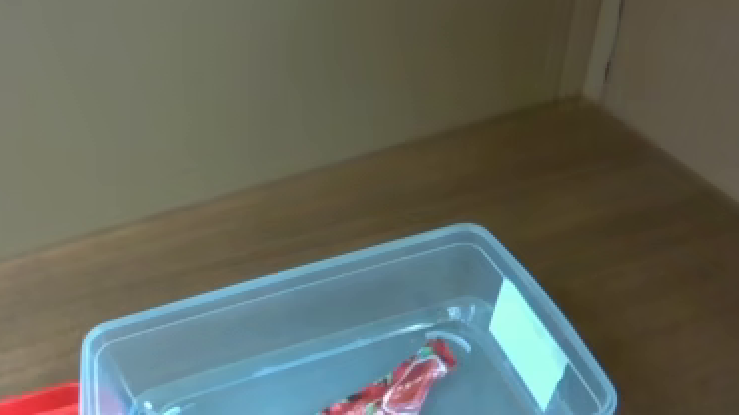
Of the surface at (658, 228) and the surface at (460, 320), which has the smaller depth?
the surface at (460, 320)
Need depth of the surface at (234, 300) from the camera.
47.1 centimetres
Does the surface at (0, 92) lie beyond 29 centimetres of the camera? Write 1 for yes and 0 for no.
1
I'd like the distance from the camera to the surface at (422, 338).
55.3 centimetres
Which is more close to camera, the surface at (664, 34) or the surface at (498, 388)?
the surface at (498, 388)
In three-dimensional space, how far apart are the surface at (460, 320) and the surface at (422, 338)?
3.6 centimetres
